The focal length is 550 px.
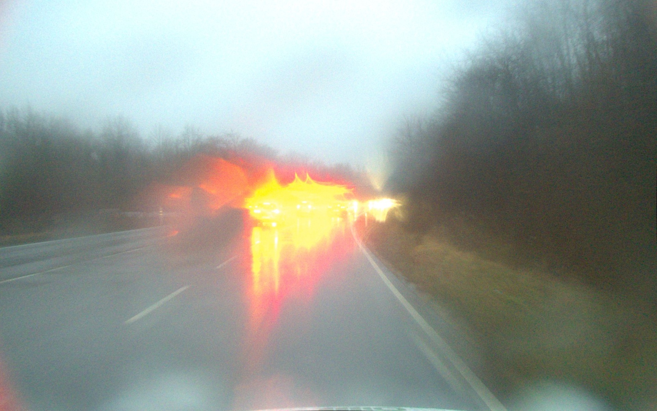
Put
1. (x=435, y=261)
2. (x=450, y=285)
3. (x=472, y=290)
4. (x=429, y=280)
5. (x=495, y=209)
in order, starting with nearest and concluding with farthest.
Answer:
(x=472, y=290), (x=450, y=285), (x=429, y=280), (x=435, y=261), (x=495, y=209)

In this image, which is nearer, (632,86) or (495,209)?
(632,86)

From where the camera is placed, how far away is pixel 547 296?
10.6 meters

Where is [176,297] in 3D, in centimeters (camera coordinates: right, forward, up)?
(-266, 935, -153)

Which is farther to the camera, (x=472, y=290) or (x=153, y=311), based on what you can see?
(x=472, y=290)

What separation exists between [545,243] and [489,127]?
11387mm

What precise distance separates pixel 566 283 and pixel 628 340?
21.9 feet

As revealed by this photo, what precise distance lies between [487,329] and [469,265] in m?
7.28

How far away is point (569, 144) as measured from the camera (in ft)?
51.5

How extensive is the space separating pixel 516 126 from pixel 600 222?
8093 millimetres

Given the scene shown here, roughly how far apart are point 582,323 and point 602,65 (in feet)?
22.9

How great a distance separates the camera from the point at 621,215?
40.5ft

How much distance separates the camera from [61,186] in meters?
35.8

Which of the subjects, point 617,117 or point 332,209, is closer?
point 617,117

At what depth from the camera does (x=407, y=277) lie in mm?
12603

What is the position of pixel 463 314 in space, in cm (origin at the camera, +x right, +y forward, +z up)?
(198, 843, -163)

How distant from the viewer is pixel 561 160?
1670 centimetres

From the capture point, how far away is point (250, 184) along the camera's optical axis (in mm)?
74711

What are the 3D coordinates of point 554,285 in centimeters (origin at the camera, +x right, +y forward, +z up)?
(499, 1250, -179)

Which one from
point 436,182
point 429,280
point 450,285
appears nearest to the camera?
point 450,285

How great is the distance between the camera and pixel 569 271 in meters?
14.1

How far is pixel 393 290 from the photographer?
10.7 meters

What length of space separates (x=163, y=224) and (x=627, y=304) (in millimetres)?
29594
